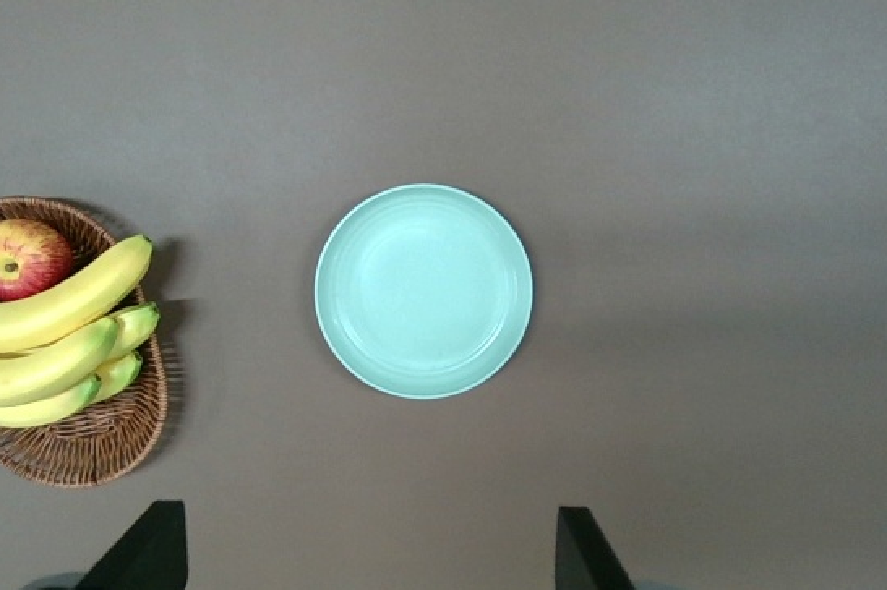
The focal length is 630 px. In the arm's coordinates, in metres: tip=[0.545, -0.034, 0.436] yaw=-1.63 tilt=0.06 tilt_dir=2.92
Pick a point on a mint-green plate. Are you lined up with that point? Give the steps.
Mint-green plate: pixel (424, 289)
Where the gripper would land: (405, 303)
Error right in the picture ≈ 0.017 m
Error up in the picture ≈ 0.014 m
Picture right, in the arm's axes = (cos(yaw), sin(yaw)) = (cos(-1.63), sin(-1.63)) = (-0.059, -0.998)
Picture up, in the arm's axes = (-sin(yaw), cos(yaw)) = (0.998, -0.059)
Move = error right * picture right + error up * picture up = 0.017 * (-0.059, -0.998) + 0.014 * (0.998, -0.059) = (0.013, -0.018) m
New position = tip + move = (0.545, -0.034) + (0.013, -0.018) = (0.558, -0.052) m
Length of the move = sqrt(0.013^2 + (-0.018)^2) = 0.022 m
Lined up (within 0.02 m)? 0.022 >= 0.02, so no
